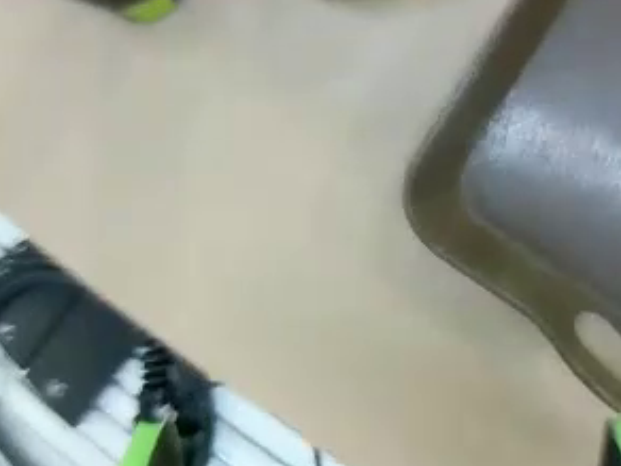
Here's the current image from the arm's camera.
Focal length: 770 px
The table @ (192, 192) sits 39.3 centimeters from the camera.
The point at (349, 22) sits 36.4 centimeters from the camera.
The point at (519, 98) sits 34.3 centimeters from the camera.
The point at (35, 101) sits 41.6 centimeters from the camera.
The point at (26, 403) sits 60.6 centimeters from the camera.
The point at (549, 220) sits 34.4 centimeters from the camera.
